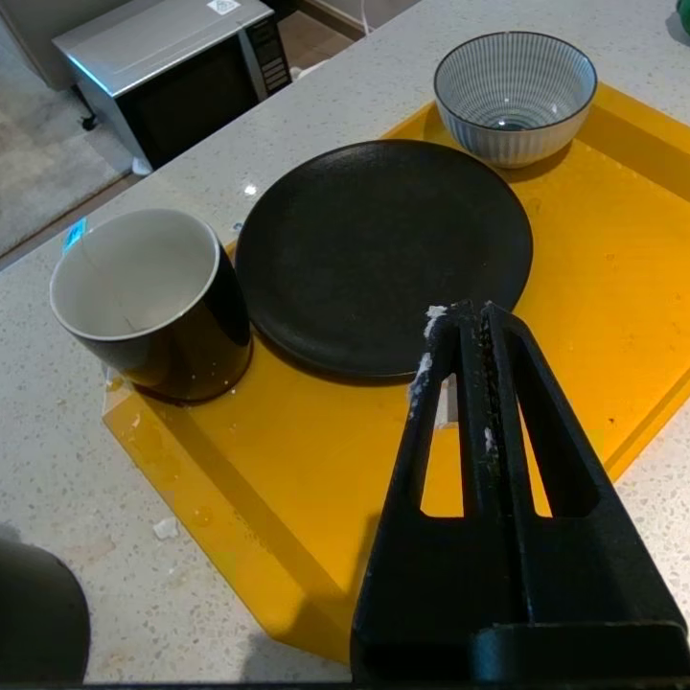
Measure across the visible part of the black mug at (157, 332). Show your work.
Actual span ≈ 11.0 cm
Edges: (118, 217), (180, 399)
Apparent span = √((180 - 118)² + (399 - 217)²) = 192 px
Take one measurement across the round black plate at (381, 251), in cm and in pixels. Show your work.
Actual span ≈ 20.5 cm
Edges: (262, 332), (496, 175)
Apparent span = √((496 - 262)² + (332 - 175)²) = 282 px
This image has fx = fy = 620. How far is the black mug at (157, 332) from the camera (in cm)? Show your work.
Distance = focal length × actual span / apparent span = 620 × 11.0 / 192 = 35.5 cm
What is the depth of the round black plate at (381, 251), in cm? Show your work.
Distance = focal length × actual span / apparent span = 620 × 20.5 / 282 = 45.1 cm
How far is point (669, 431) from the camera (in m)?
0.364
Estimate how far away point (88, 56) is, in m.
1.673
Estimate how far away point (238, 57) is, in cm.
175.8
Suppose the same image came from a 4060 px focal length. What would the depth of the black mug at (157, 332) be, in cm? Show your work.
Distance = focal length × actual span / apparent span = 4060 × 11.0 / 192 = 232.6 cm
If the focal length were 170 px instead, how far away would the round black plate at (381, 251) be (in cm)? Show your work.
Distance = focal length × actual span / apparent span = 170 × 20.5 / 282 = 12.4 cm
